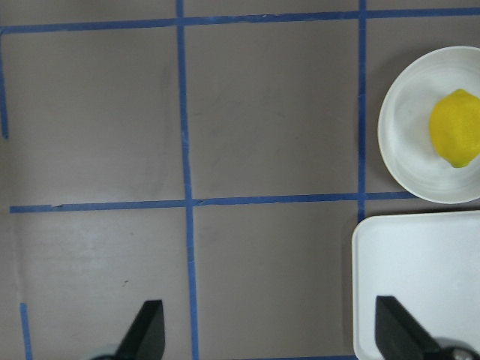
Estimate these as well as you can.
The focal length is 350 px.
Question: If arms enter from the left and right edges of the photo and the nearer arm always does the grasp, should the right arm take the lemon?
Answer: Yes.

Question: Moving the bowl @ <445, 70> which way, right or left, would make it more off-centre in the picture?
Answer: Right.

